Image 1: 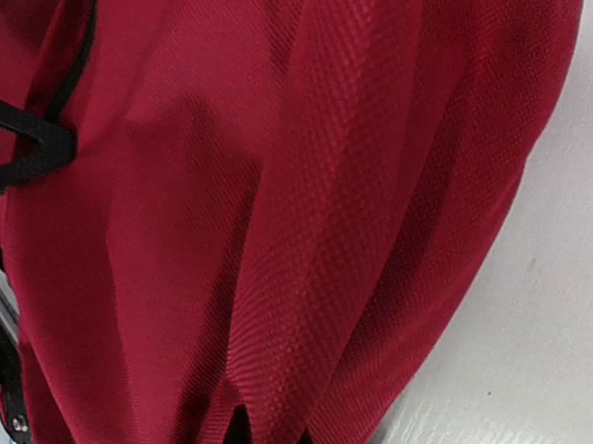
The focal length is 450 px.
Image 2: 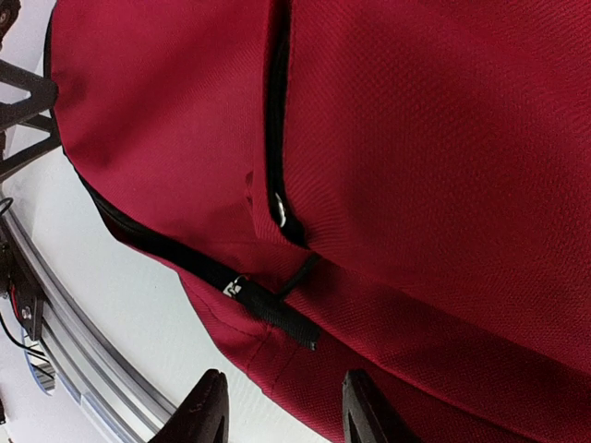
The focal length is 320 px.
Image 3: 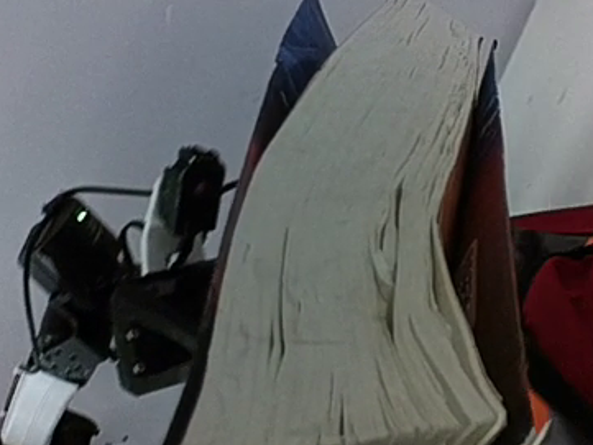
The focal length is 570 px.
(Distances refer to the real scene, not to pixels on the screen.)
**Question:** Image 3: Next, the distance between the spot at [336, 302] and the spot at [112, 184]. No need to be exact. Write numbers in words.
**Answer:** sixty-seven centimetres

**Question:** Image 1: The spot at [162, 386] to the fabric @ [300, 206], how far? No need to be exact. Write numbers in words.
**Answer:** nine centimetres

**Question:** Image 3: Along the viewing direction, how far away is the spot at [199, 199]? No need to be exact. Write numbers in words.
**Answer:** thirty-six centimetres

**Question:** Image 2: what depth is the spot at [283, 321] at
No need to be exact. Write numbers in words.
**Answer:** twelve centimetres

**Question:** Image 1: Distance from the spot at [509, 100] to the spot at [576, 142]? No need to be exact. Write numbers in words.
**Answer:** five centimetres

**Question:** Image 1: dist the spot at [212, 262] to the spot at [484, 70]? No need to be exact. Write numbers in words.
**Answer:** nine centimetres

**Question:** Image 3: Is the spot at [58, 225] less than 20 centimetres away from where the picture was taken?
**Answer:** no

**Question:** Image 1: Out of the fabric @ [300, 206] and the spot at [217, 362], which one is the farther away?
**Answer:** the spot at [217, 362]

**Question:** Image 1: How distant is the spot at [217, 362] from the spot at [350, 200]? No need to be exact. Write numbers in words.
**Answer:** seven centimetres

